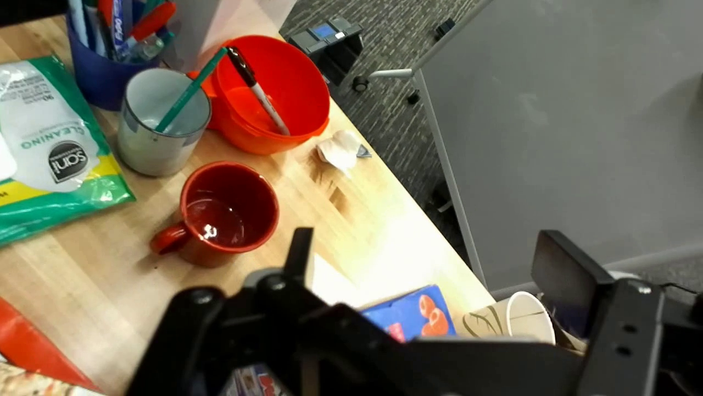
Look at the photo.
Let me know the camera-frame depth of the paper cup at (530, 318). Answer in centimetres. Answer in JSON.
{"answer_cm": 53.9}
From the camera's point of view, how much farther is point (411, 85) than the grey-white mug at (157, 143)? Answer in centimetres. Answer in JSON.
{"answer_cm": 208.6}
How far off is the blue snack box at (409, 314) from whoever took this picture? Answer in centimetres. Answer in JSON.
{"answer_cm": 21.8}
